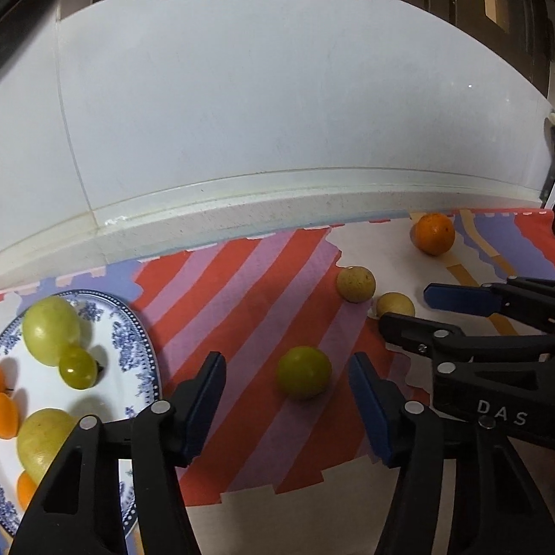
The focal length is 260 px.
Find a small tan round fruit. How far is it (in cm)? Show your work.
Position in the image: (354, 282)
Opposite edges: (356, 266), (356, 302)
Size in pixels = 302 - 266 = 36 px
Physical size: about 2.5 cm
Depth = focal length * physical size / size in pixels = 260 * 2.5 / 36 = 18.1 cm
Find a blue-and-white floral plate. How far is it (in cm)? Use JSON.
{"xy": [113, 334], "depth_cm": 15.2}
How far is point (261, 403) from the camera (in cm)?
13.6
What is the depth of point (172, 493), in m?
0.04
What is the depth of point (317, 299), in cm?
18.9
